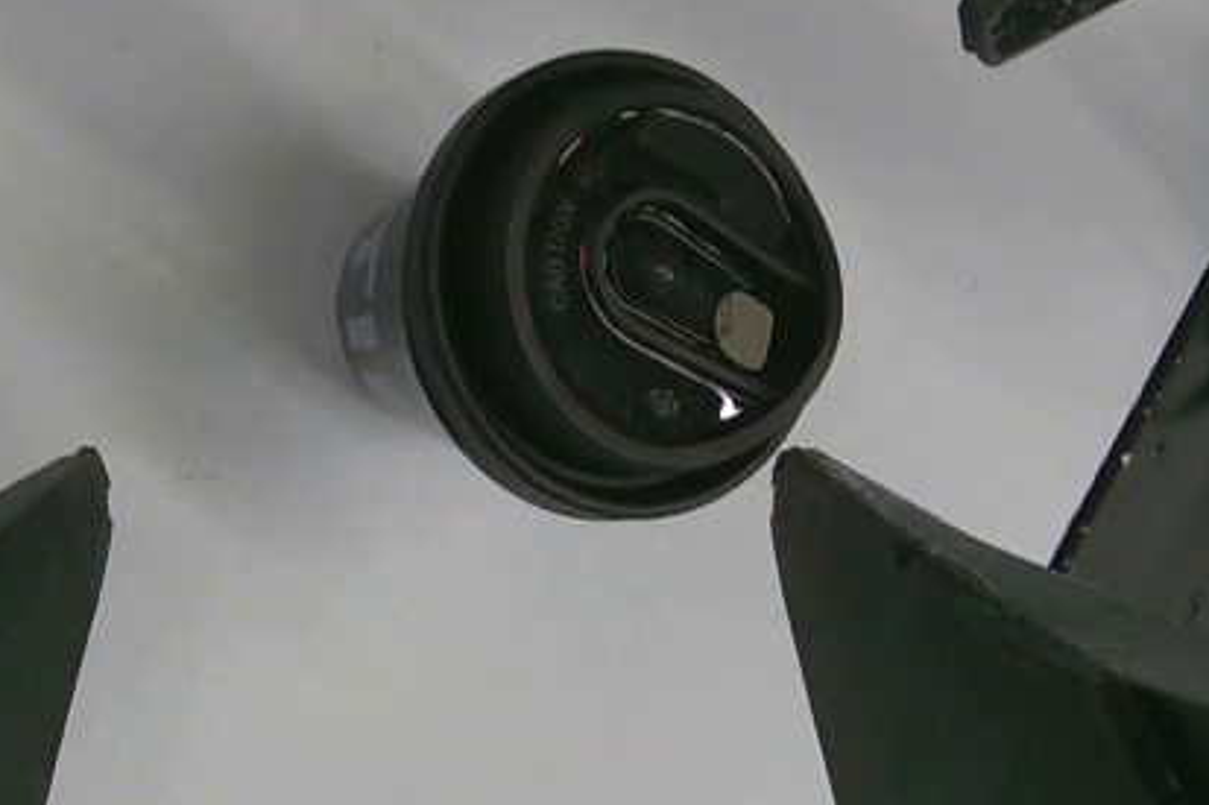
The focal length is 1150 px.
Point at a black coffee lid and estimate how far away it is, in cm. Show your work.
Position in the image: (624, 279)
Edge pixels: (461, 443), (769, 135)
Size in the image = √((769 - 461)² + (443 - 135)²) = 436 px
Real size ≈ 8.2 cm
Distance = focal length · real size / size in the image = 1150 · 8.2 / 436 = 21.6 cm
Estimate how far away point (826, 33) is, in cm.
35.8
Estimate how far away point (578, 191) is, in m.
0.198
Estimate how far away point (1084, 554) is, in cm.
39.7
